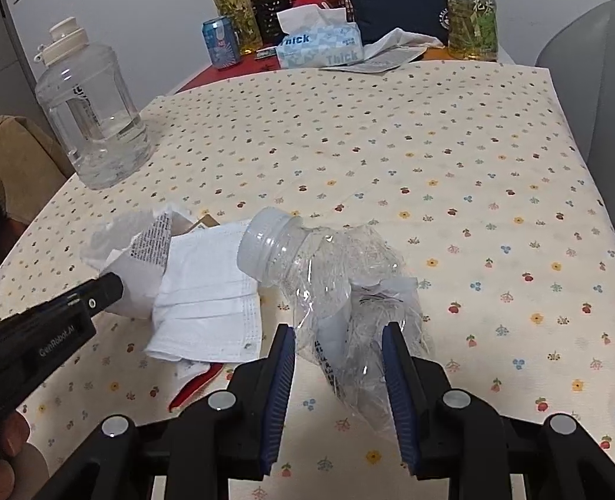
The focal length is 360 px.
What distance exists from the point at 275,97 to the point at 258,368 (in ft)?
1.559

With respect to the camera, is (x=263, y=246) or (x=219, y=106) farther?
(x=219, y=106)

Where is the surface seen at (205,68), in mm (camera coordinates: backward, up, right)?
(-765, 430, -251)

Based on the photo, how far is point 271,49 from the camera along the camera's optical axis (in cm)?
72.7

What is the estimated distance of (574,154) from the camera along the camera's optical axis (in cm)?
28.4

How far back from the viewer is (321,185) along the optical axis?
0.318 m

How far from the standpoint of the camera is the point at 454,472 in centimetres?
6.0

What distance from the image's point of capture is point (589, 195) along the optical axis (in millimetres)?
241

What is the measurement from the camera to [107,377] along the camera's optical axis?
0.728 ft

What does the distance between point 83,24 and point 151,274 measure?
4.654ft

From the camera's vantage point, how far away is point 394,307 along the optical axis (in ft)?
0.431

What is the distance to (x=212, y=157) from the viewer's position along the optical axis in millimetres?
402

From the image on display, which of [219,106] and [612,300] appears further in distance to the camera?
[219,106]

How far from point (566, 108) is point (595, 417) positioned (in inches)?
21.76

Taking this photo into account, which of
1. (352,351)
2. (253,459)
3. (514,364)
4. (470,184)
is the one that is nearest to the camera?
(253,459)

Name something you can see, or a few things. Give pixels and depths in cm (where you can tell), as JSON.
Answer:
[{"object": "crushed bottle", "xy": [336, 284], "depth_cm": 13.1}, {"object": "table", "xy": [454, 201], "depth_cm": 26.9}, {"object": "water jug", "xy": [92, 119]}, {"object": "crumpled wrapper", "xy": [133, 248]}, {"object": "face mask", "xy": [206, 301], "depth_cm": 22.6}]

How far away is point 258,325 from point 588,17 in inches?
27.29

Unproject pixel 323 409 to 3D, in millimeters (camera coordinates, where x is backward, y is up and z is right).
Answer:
(-182, -86, 7)
